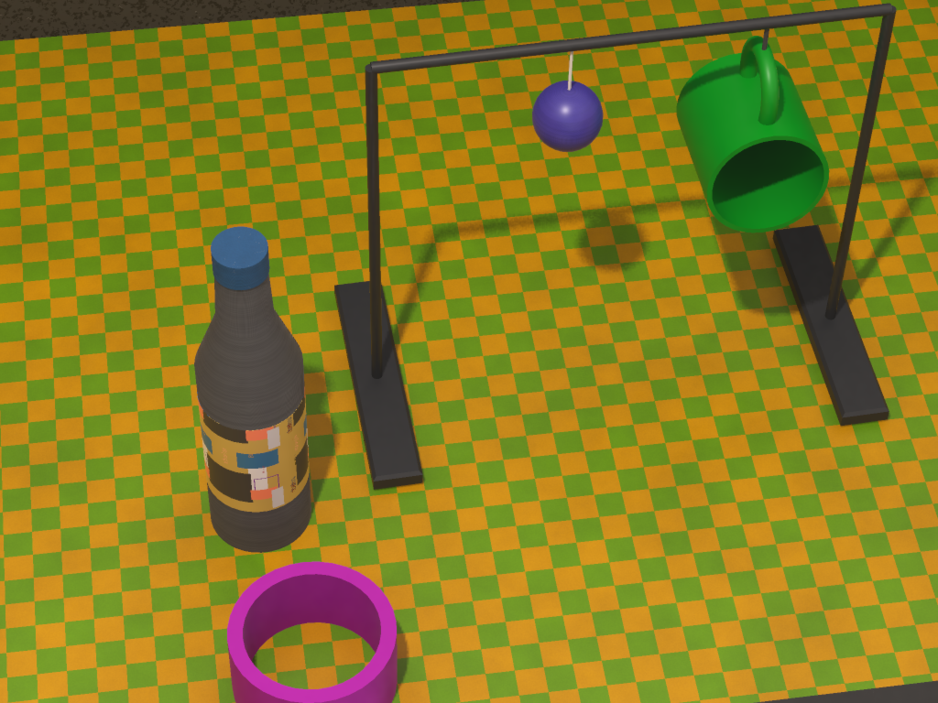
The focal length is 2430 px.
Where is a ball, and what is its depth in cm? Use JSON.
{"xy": [567, 116], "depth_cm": 134.1}
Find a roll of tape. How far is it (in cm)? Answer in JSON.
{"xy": [306, 604], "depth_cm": 138.3}
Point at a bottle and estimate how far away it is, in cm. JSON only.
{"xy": [252, 404], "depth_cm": 132.4}
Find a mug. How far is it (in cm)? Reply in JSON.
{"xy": [742, 119], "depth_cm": 136.7}
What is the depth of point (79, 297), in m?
1.556
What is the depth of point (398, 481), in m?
1.456
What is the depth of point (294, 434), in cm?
136.4
